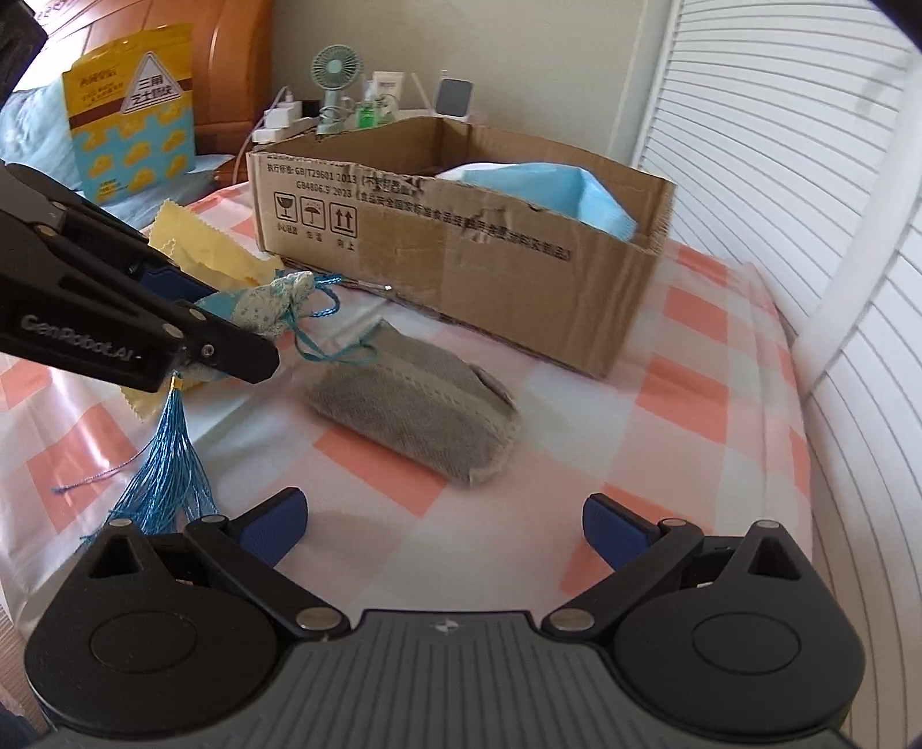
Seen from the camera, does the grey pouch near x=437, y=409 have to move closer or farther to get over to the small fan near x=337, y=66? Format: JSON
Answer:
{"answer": "farther"}
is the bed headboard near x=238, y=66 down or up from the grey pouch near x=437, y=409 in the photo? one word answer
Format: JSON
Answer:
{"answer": "up"}
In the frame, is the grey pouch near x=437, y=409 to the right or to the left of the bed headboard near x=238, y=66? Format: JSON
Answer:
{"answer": "right"}
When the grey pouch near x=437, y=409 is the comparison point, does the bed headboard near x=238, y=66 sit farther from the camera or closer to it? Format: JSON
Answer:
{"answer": "farther"}
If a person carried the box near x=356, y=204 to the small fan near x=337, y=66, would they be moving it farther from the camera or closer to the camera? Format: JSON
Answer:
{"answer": "farther"}
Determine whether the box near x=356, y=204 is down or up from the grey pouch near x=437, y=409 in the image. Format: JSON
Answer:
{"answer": "up"}
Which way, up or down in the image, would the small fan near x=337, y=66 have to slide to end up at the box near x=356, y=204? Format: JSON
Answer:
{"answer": "down"}
